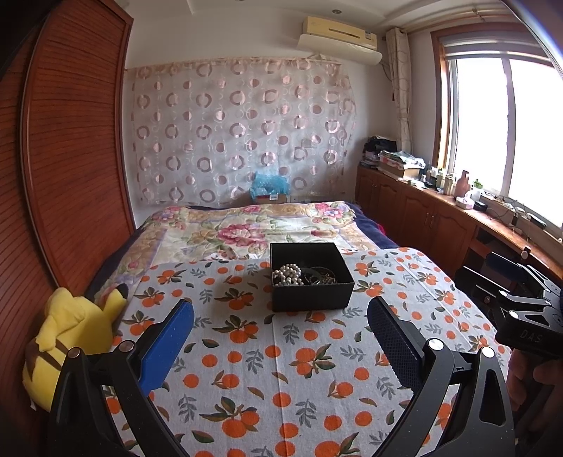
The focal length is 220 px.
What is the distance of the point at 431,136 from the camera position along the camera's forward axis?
1507mm

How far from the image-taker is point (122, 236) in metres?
0.996

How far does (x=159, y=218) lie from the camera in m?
1.220

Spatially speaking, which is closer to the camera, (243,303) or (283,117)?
(243,303)

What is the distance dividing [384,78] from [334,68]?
64.8cm

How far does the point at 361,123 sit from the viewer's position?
6.482 ft

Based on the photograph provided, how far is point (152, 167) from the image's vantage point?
70.54 inches

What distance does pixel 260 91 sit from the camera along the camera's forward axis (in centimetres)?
168.7

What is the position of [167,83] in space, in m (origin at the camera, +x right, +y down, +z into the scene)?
(-1.077, -1.478, 1.437)

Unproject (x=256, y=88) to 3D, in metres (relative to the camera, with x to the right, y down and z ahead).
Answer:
(-0.233, -1.412, 1.663)

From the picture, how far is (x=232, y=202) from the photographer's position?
2.141 meters

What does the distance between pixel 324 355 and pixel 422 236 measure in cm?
154.2

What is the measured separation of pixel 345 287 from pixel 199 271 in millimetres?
284

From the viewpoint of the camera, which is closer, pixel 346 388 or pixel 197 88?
pixel 346 388

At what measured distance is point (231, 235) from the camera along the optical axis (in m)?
1.160

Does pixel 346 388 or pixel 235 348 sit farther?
pixel 235 348

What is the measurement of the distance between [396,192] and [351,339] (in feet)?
5.687

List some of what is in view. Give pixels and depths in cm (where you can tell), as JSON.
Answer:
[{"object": "yellow plush toy", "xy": [67, 337]}, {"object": "floral quilt", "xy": [253, 231], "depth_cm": 120.8}, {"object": "black open box", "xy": [311, 277], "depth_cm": 39.8}, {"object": "wooden wardrobe", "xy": [70, 158]}, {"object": "orange-print cloth", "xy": [281, 351], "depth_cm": 26.9}, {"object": "white pearl string", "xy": [288, 274]}]
